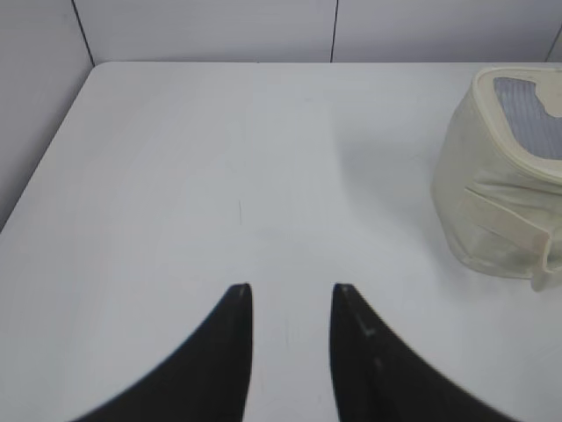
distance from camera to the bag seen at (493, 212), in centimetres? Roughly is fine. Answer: 37
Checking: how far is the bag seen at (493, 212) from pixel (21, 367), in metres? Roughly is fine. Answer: 0.41
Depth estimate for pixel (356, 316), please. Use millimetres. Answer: 97
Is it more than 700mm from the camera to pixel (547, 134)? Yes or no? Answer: no
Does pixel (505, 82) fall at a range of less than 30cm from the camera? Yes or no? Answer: no
